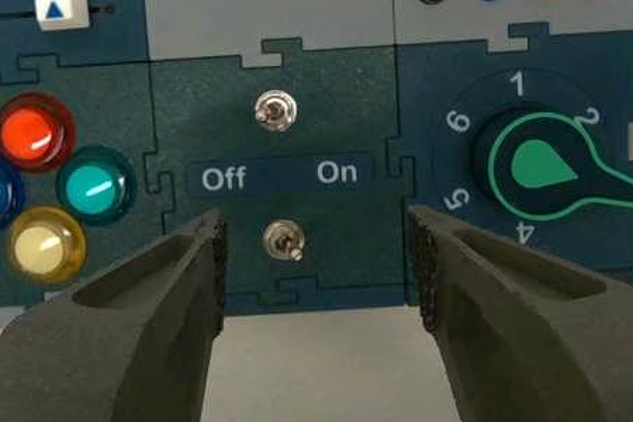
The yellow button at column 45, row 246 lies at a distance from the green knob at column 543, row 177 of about 19.7 cm.
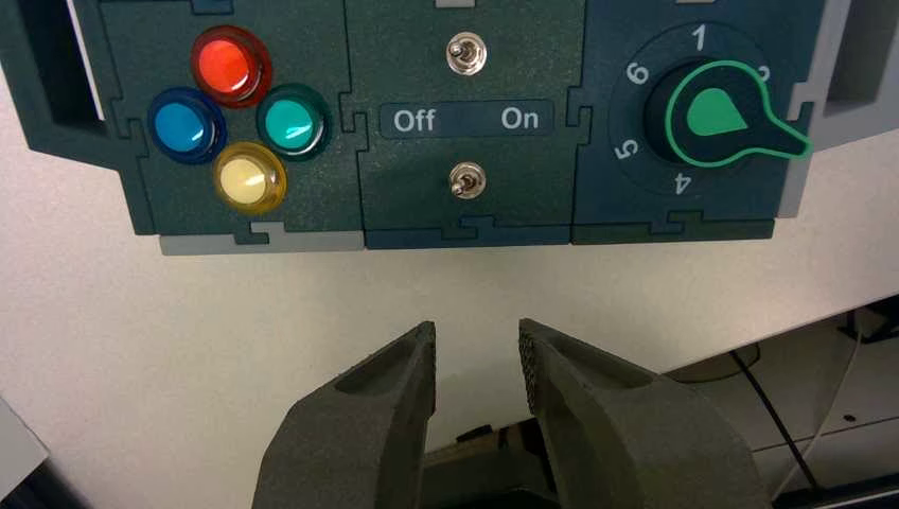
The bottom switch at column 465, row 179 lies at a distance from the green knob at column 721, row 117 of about 10.7 cm.
